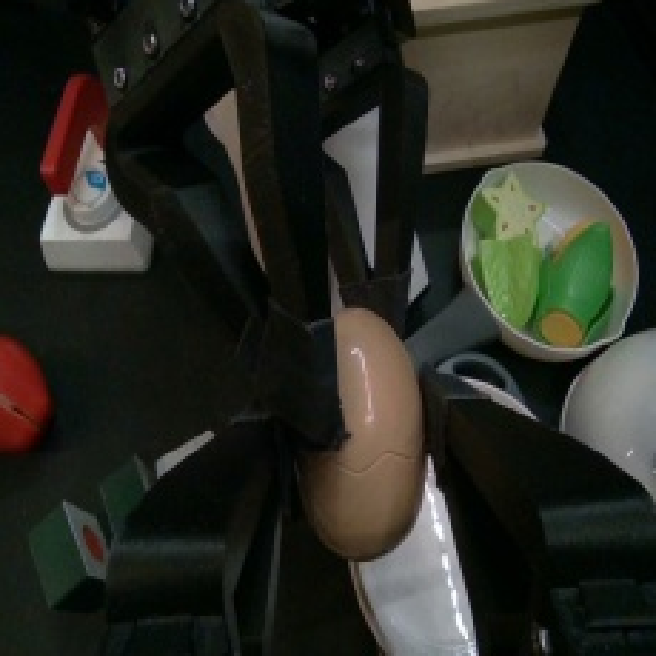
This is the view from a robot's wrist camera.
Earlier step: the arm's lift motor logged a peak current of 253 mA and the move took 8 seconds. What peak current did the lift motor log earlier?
The lift motor logged a peak current of 253 mA.
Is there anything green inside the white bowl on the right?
Yes, there are green toy food pieces in it.
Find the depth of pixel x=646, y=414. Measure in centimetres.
About 22.0 centimetres from the camera.
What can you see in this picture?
I can see black gripper fingers, a brown toy egg, a pale bowl of green toy food, a red and white toy, a red rounded object, a green block-like object and a light wooden piece on a dark surface.
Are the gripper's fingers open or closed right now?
Closed around an object.
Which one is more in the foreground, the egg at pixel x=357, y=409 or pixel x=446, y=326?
The egg at pixel x=357, y=409 is in front.
